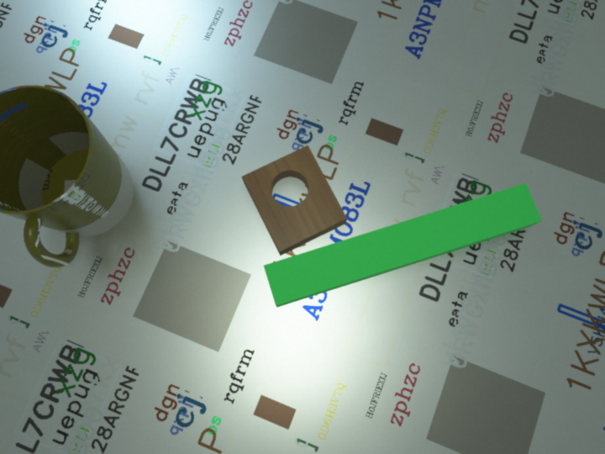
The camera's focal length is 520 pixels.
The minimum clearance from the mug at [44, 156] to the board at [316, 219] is 94 mm.
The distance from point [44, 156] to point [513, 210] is 389 mm.
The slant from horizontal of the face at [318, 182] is 0 degrees.
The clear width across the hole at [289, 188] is 31 mm.
